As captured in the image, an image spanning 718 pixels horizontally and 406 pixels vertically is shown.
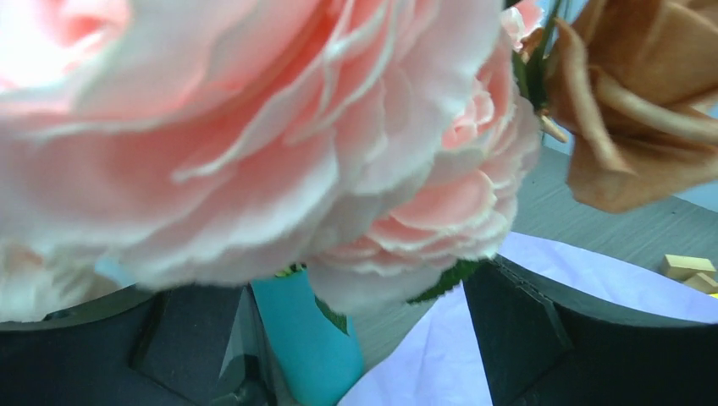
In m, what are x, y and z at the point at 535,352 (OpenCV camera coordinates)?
(0.043, 0.036, 0.088)

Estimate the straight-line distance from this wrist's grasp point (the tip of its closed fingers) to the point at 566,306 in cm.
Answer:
8.5

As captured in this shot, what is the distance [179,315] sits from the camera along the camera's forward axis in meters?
0.094

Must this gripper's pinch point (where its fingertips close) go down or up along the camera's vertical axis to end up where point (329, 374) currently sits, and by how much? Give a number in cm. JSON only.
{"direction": "down", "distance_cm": 16.8}

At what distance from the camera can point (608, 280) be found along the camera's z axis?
48.7 centimetres

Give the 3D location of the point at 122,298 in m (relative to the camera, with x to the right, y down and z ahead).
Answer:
(-0.056, 0.022, 0.085)

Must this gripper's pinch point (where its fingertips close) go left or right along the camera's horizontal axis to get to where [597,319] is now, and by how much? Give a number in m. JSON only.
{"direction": "right", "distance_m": 0.049}

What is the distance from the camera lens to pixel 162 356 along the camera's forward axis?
0.086 metres

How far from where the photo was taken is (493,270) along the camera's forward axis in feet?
0.377

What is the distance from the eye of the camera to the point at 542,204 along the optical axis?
0.681 metres

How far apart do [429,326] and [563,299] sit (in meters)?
0.441

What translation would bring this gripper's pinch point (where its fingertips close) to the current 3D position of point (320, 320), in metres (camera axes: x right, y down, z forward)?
(-0.035, 0.096, 0.208)

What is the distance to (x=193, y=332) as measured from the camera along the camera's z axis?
0.103 meters

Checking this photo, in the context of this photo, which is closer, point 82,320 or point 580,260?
point 82,320

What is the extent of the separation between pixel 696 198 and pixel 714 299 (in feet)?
0.928

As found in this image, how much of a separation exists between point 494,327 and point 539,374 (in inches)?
1.14

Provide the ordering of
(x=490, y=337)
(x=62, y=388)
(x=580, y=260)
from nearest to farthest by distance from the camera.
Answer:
(x=62, y=388)
(x=490, y=337)
(x=580, y=260)

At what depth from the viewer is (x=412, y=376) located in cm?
43.9

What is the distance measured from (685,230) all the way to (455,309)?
0.409 metres

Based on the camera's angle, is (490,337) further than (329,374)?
No

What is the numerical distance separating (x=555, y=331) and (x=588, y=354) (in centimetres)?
1.1

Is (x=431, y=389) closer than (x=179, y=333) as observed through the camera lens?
No

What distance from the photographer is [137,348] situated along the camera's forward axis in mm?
76

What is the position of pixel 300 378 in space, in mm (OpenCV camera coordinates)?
(-63, 188, 390)

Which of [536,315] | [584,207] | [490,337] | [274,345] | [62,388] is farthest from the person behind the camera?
[584,207]

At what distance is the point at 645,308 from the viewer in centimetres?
44.9

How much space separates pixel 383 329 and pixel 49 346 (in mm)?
485
